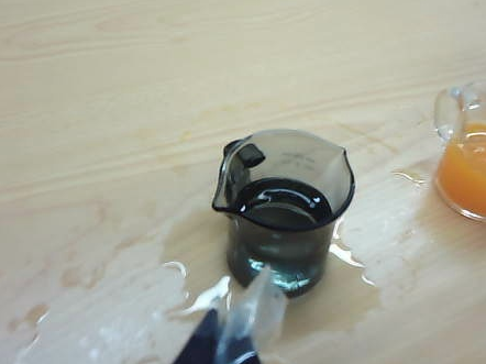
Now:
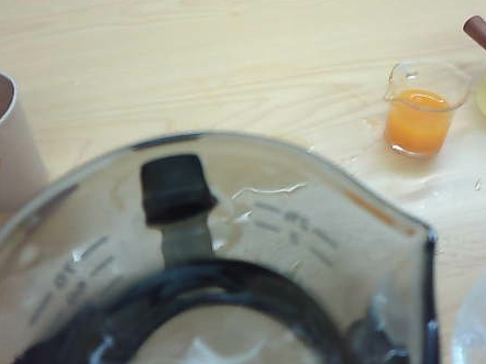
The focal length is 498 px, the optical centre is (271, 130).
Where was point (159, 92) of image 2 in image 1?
[80, 158]
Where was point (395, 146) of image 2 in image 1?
[462, 211]
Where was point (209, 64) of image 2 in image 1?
[154, 109]
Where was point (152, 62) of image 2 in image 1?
[62, 111]
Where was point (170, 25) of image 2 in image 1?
[85, 58]
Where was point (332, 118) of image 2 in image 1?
[356, 175]
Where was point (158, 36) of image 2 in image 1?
[68, 74]
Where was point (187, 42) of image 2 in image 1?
[114, 80]
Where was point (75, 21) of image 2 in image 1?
out of view
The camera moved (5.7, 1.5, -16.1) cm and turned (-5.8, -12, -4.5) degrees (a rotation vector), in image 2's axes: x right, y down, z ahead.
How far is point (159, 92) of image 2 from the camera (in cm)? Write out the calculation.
Match in image 1: (80, 158)
Lens distortion: small
Corrected for the turn = (80, 158) rotated by (5.8, 12, 4.5) degrees = (193, 97)
Shift in x = 193 - 159 = 34 px
Pixels from centre = 193 - 271 = -78 px
Depth = (focal length * move right - pixels from centre * move ahead) / shift = (498 * 5.7 - (-78) * (-16.1)) / 34 = (2838.6 - 1255.8) / 34 = 1582.8 / 34 = 46.6 cm
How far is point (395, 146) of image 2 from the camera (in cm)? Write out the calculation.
Match in image 1: (462, 211)
Lens distortion: small
Corrected for the turn = (462, 211) rotated by (5.8, 12, 4.5) degrees = (584, 186)
Shift in x = 584 - 395 = 189 px
Pixels from centre = 584 - 271 = 313 px
Depth = (focal length * move right - pixels from centre * move ahead) / shift = (498 * 5.7 - 313 * (-16.1)) / 189 = (2838.6 - (-5039.3)) / 189 = 7877.9 / 189 = 41.7 cm
